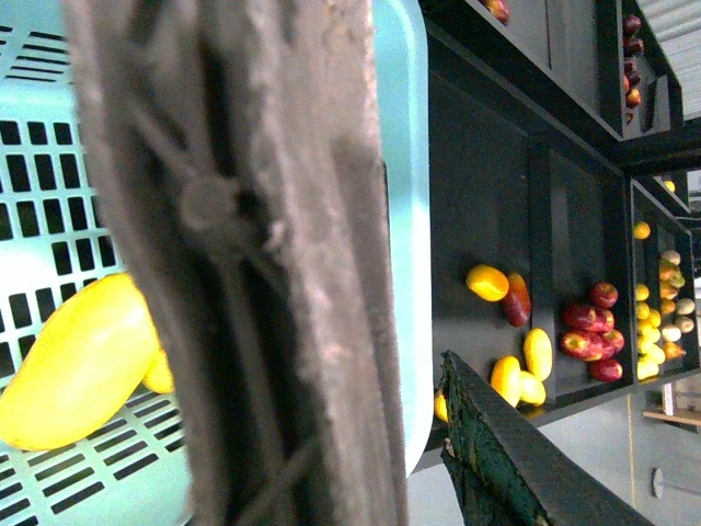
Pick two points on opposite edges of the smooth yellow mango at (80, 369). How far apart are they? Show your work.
Actual size ≈ 5.8 cm
Edge pixels: (37, 337), (124, 402)
Size in the image = √((124 − 37)² + (402 − 337)²) = 109 px
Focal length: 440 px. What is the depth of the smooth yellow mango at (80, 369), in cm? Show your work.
Distance from the camera = focal length × actual size ÷ size in the image = 440 × 5.8 ÷ 109 = 23.4 cm
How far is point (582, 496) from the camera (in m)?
0.06
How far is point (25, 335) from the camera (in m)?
0.26
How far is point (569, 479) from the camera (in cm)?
6.3
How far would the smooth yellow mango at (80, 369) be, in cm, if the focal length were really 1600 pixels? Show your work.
Distance from the camera = focal length × actual size ÷ size in the image = 1600 × 5.8 ÷ 109 = 85.1 cm
